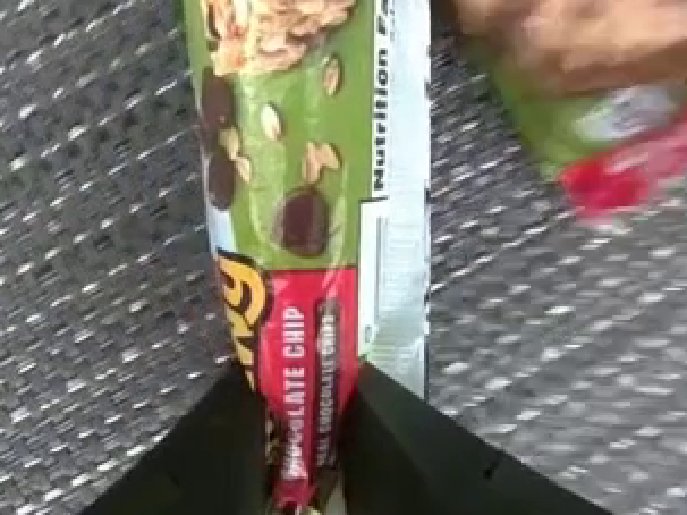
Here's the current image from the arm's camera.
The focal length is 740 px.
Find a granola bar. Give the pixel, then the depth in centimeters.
<304, 144>, 8.6 centimeters
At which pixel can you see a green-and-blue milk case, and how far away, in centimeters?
I can't answer that: there isn't a green-and-blue milk case in the photo.
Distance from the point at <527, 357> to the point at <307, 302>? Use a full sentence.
Measured in 3D, the distance from the point at <307, 302> to the point at <527, 357> is 5.8 centimeters.
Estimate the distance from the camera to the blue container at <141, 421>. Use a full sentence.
This photo doesn't show any blue container.
